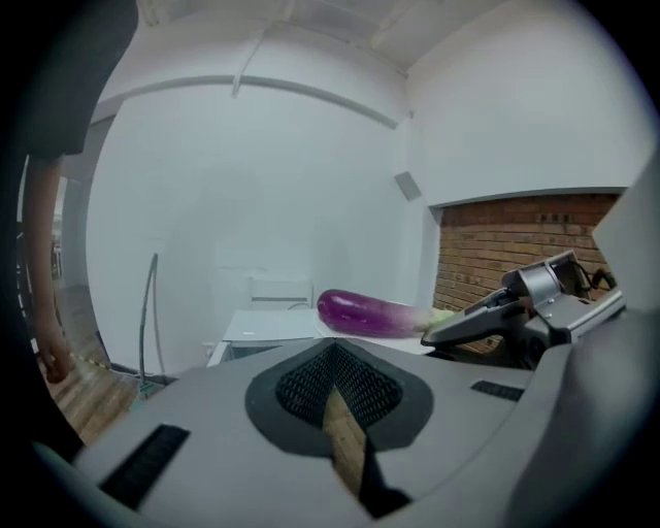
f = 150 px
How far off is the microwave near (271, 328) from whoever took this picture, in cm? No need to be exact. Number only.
59

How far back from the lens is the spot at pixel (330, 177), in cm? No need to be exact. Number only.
85

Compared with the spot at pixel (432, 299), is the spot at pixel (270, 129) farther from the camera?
No.

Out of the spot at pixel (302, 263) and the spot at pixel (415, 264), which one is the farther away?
spot at pixel (415, 264)

